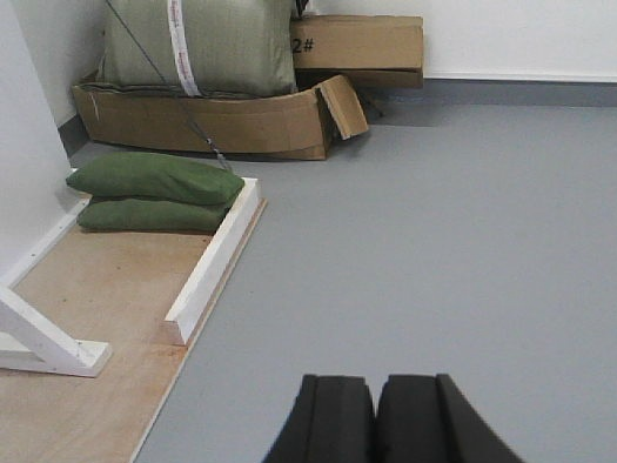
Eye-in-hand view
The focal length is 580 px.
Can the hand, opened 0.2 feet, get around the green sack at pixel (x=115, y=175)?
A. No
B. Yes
A
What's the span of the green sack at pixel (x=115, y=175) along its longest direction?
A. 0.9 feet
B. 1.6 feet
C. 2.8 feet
B
